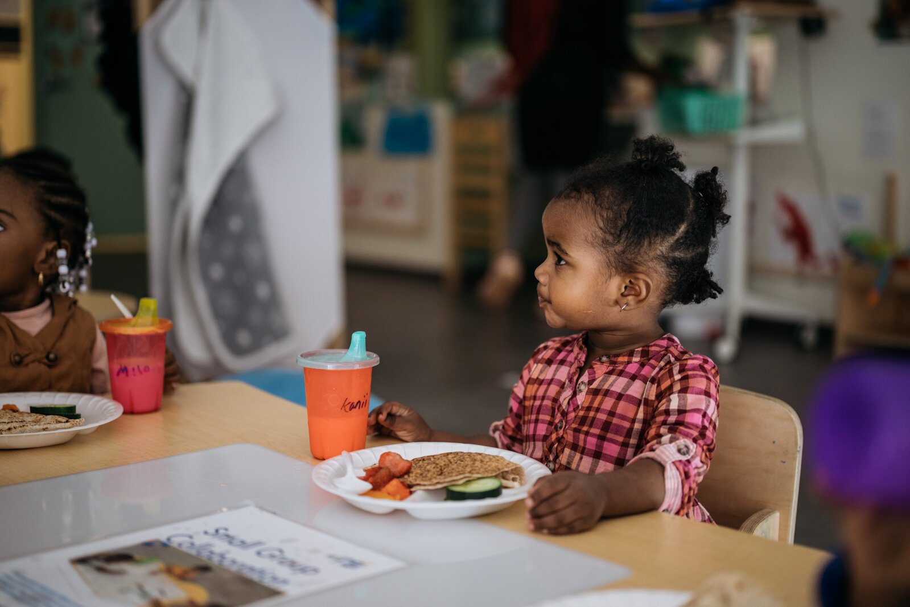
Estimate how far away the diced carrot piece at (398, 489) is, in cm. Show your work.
Edges: (389, 482), (406, 498)
True size ~ 2.3 cm
Size in the image = sqrt((406 - 389)**2 + (498 - 482)**2) = 23 px
Focal length ~ 960 px
Distance from the camera = focal length * true size / size in the image = 960 * 2.3 / 23 = 96.0 cm
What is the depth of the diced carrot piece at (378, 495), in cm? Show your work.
Edges: (360, 495), (400, 497)
True size ~ 3.9 cm
Size in the image = sqrt((400 - 360)**2 + (497 - 495)**2) = 40 px
Distance from the camera = focal length * true size / size in the image = 960 * 3.9 / 40 = 93.6 cm
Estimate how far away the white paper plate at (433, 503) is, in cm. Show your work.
Edges: (311, 474), (548, 474)
True size ~ 23.0 cm
Size in the image = 548 - 311 = 237 px
Distance from the camera = focal length * true size / size in the image = 960 * 23.0 / 237 = 93.2 cm
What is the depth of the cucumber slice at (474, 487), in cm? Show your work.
Edges: (446, 491), (502, 486)
True size ~ 5.3 cm
Size in the image = sqrt((502 - 446)**2 + (491 - 486)**2) = 56 px
Distance from the camera = focal length * true size / size in the image = 960 * 5.3 / 56 = 90.9 cm
